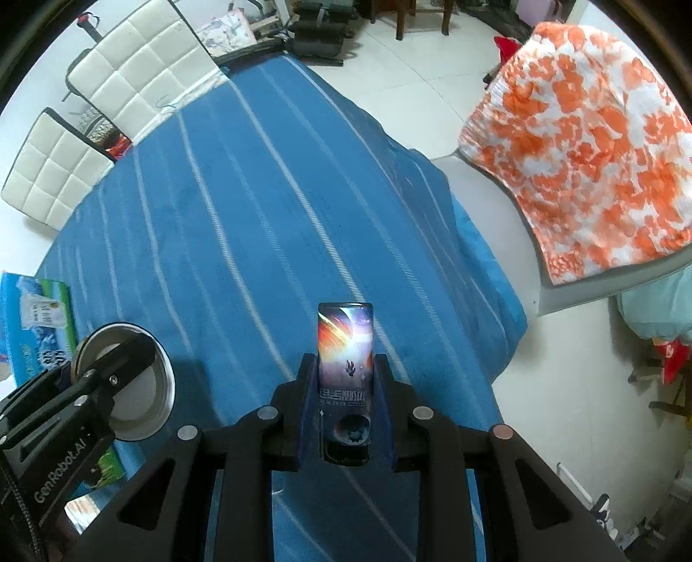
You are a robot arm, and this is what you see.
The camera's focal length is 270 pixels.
Operator: Find the depth of point 283,70. I need it in inches. Round it.
Robot: I'd estimate 8 inches.
Operator: How far does point 283,70 sit from point 341,72? I need it in inches. Round it.
Robot: It's about 48 inches.
Operator: Need depth of point 323,390 from the camera. I need it in inches. Round it.
Robot: Roughly 5 inches.
Operator: Not the pixel distance, the real one: how far is point 175,343 from point 446,375? I need it in inches. Round it.
Robot: Straight line: 8 inches.
Operator: Give me the range from the camera to point 446,375. I need it in inches. Round it.
Robot: Its depth is about 7 inches.
